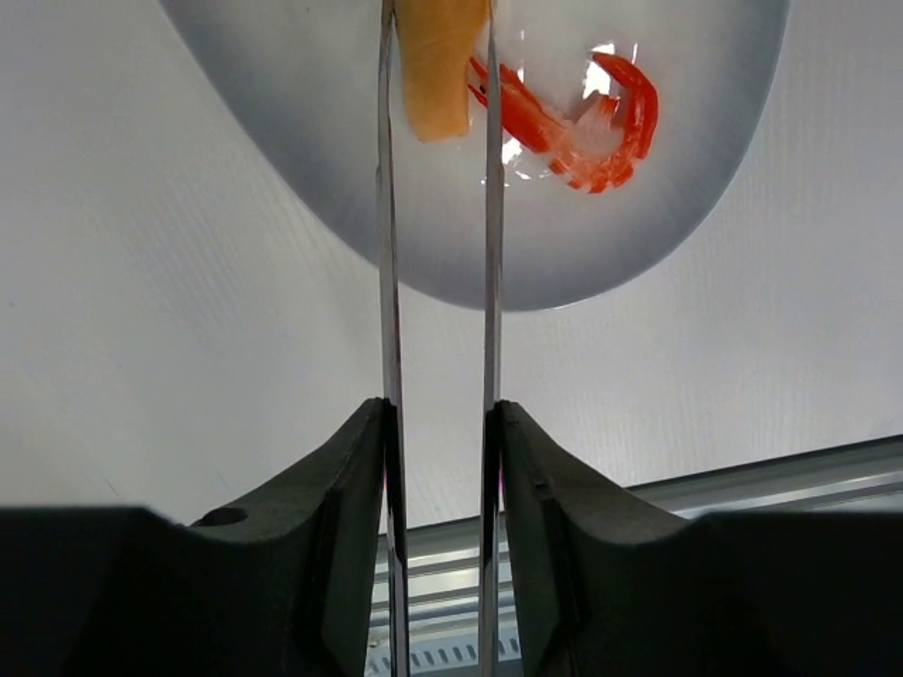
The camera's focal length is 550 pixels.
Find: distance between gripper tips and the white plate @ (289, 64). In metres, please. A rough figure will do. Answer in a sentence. I'd put it at 0.14 m.
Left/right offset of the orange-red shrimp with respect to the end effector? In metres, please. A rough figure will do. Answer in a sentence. I'd say 0.04 m to the right.
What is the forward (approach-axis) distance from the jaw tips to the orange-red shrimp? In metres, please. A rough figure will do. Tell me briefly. About 0.11 m along the axis.
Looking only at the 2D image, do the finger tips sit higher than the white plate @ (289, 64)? No.
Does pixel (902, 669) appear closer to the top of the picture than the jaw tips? No.
